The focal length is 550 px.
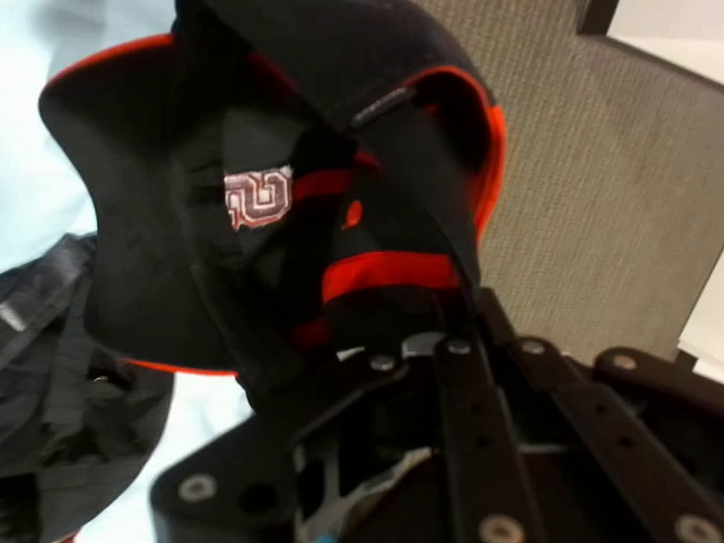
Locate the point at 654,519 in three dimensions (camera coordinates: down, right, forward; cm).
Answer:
(3.2, 3.8, 7.1)

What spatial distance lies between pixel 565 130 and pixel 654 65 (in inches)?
15.57

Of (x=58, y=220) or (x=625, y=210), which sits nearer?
(x=58, y=220)

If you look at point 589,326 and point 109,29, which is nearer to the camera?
point 109,29

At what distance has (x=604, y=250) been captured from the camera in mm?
2020

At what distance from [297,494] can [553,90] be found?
170.9cm

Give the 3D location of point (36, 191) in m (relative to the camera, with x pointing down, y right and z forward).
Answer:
(-0.049, -0.197, 0.338)

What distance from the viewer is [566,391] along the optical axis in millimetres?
104

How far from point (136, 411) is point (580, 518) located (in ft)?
1.165

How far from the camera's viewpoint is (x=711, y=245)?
2.398 m

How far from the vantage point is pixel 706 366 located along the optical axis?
2.529 metres

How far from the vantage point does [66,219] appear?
0.352 metres

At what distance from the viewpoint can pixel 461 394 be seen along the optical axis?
10.3 cm

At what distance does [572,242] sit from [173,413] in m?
1.728

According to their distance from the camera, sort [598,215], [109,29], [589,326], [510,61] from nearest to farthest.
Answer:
[109,29], [510,61], [598,215], [589,326]

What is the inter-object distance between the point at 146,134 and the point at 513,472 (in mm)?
155

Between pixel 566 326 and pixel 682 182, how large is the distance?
2.321 feet

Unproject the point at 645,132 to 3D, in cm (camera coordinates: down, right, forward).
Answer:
(-47.4, 96.7, 187.8)

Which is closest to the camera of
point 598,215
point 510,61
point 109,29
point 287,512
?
point 287,512

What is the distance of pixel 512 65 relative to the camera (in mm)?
1501

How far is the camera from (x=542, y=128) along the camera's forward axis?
5.391 ft

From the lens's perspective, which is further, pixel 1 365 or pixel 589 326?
pixel 589 326

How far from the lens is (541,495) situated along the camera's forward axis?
0.086m
